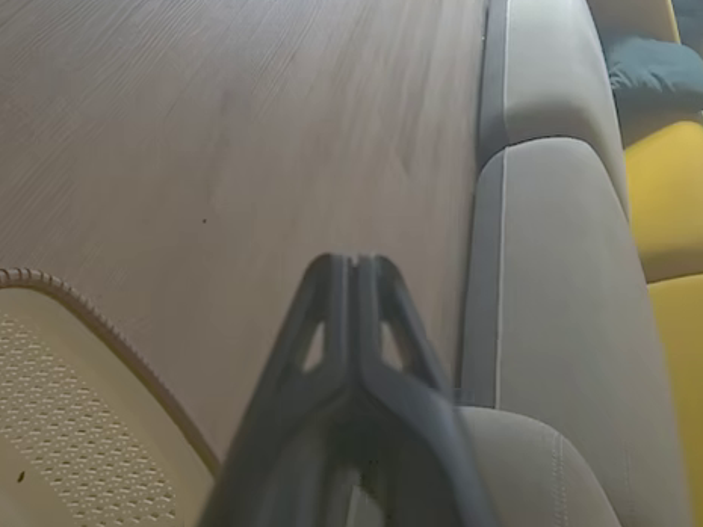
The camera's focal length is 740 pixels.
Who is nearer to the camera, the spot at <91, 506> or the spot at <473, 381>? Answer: Should be the spot at <91, 506>.
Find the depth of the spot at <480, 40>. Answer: Looks like 246 cm.
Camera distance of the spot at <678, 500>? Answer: Approximately 130 cm.
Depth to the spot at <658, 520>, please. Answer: Somewhere near 116 cm.
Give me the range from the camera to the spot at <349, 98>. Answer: The depth is 135 cm.
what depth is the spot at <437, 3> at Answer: It's roughly 209 cm from the lens.
